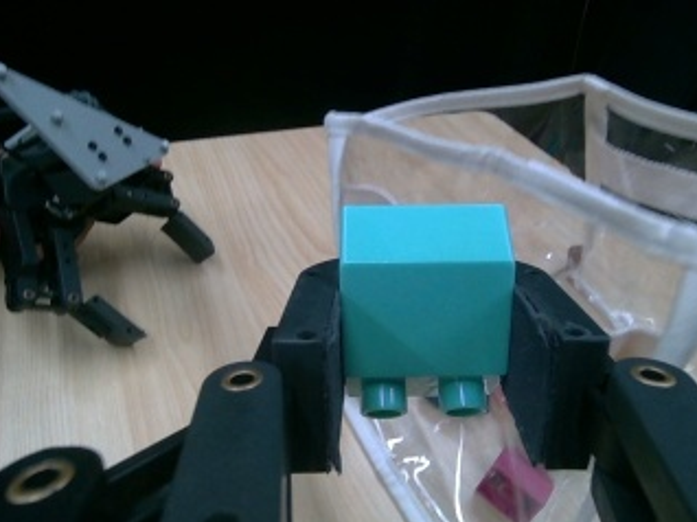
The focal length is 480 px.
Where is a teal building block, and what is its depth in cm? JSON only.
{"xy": [424, 253], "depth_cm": 9.0}
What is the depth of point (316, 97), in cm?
149.6
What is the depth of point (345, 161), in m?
0.24
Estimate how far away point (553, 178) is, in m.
0.16
